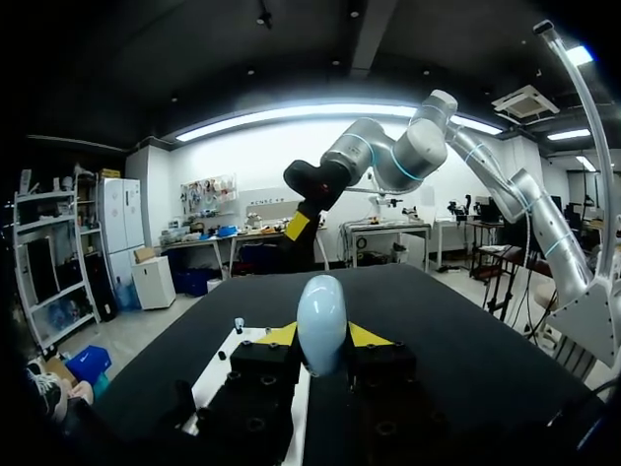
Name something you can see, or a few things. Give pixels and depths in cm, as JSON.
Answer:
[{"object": "closed case", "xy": [321, 323], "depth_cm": 8.8}]

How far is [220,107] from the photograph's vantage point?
2599 mm

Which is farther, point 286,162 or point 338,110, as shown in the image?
point 286,162

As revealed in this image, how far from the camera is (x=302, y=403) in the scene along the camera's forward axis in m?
0.179

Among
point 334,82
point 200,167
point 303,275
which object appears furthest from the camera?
point 200,167

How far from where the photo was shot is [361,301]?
0.454 meters

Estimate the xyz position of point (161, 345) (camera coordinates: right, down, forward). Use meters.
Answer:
(-0.306, 0.215, 0.290)

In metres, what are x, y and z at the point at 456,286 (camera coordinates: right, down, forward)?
(1.791, 0.634, 2.034)

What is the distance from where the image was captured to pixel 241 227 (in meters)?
3.168

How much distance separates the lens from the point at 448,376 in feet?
0.577

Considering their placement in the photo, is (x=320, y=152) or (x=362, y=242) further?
(x=320, y=152)

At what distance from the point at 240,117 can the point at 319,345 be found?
317.5 cm

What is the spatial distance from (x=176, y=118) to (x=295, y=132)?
2.127 metres

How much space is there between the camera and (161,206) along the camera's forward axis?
301.2 cm

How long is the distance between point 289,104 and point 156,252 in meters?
3.039

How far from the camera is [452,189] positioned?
2.905 m

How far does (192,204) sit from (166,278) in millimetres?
1502

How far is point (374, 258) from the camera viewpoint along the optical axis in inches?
106.27
